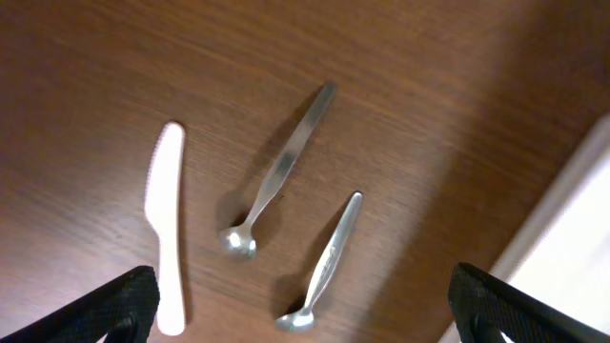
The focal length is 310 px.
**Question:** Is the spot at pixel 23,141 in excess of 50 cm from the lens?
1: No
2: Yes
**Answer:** 1

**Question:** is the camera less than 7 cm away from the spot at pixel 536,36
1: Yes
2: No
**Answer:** 2

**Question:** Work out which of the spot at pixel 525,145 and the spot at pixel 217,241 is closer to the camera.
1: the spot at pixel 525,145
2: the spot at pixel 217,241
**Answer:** 1

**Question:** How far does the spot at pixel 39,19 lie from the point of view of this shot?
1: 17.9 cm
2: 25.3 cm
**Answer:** 1

